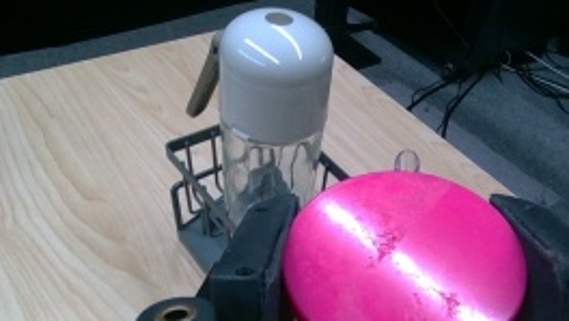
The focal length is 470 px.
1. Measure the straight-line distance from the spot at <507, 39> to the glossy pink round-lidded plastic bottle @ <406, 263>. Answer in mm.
1935mm.
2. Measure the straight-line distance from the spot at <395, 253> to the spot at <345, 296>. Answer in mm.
11mm.
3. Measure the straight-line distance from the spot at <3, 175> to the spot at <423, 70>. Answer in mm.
1639mm.
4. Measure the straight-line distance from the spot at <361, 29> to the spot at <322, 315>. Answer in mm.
1988mm.
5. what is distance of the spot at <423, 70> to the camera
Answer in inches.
72.1in.
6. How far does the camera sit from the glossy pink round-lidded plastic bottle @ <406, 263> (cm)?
6.8cm.
